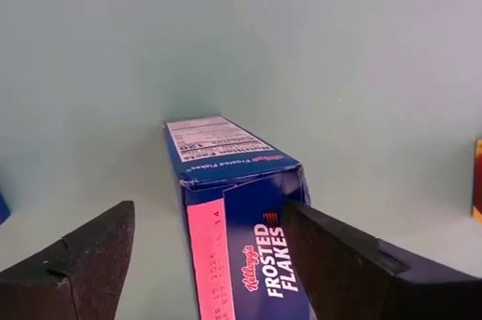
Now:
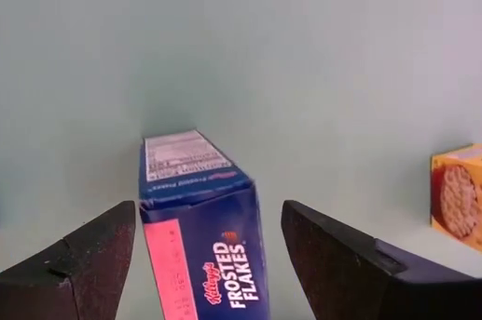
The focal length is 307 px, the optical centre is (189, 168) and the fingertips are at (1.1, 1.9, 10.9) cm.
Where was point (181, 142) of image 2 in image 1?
[208, 127]
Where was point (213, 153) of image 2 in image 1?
[249, 137]
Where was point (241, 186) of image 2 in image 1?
[289, 169]
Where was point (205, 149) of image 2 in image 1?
[237, 133]
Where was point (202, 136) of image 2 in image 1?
[230, 121]
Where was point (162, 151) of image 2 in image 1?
[189, 134]
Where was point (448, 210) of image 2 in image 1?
out of view
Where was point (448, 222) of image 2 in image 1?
out of view
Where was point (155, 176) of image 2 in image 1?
[189, 157]
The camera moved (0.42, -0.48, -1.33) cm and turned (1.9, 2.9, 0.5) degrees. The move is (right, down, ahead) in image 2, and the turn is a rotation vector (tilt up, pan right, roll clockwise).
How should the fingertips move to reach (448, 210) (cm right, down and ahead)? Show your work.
Same point in image 1: out of view, so can't triangulate
Depth ≈ 25.3 cm
Right of the camera ≈ 21.8 cm
Down from the camera ≈ 3.5 cm
Offset = (right, down, depth) − fingertips = (21.8, 3.5, 25.3) − (1.1, 1.9, 10.9) = (20.7, 1.6, 14.4) cm
Would closing now pinch that exact spot? no
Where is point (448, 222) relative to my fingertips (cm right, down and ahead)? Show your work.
Same point in image 1: out of view, so can't triangulate
Depth ≈ 25.6 cm
Right of the camera ≈ 22.1 cm
Down from the camera ≈ 4.6 cm
Offset = (right, down, depth) − fingertips = (22.1, 4.6, 25.6) − (1.1, 1.9, 10.9) = (21.0, 2.7, 14.7) cm
Would closing now pinch that exact spot? no
